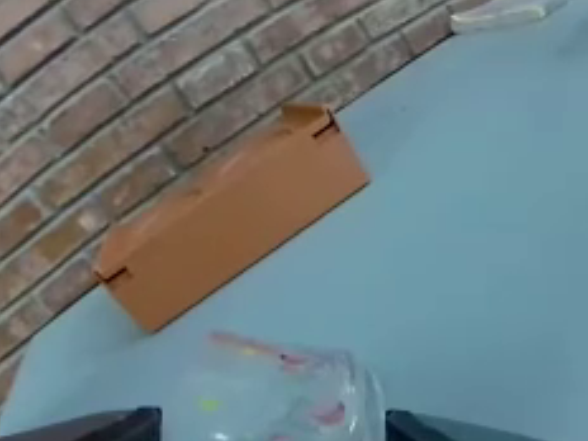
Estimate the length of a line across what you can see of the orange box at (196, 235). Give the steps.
Actual size ≈ 23.5 cm
Edge pixels: (113, 294), (341, 134)
Apparent size = √((341 - 113)² + (294 - 134)²) = 279 px
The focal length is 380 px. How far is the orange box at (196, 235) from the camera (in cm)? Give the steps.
Depth = focal length × actual size / apparent size = 380 × 23.5 / 279 = 32.0 cm
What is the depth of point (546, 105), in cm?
27.1
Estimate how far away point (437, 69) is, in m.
0.48
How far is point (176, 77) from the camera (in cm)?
50.6
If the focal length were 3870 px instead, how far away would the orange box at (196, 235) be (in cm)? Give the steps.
Depth = focal length × actual size / apparent size = 3870 × 23.5 / 279 = 326.0 cm
